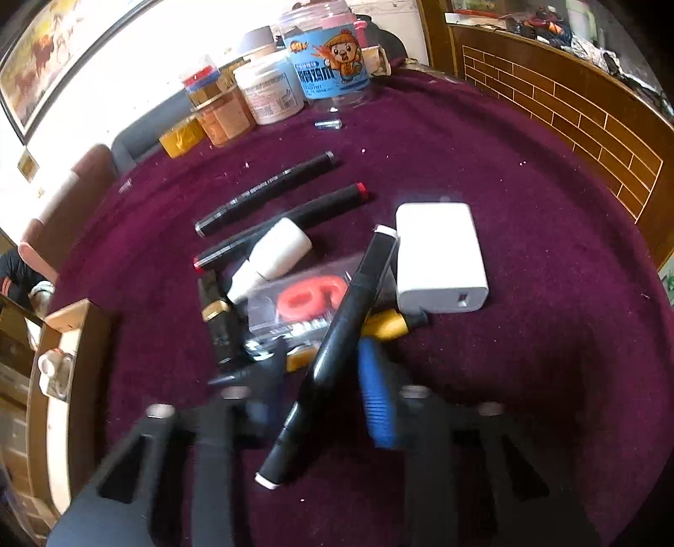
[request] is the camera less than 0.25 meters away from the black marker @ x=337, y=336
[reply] Yes
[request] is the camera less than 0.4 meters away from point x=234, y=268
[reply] Yes
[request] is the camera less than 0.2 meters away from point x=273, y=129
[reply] No
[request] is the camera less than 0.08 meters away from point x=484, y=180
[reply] No
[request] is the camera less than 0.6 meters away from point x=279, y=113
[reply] Yes
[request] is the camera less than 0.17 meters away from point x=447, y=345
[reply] Yes
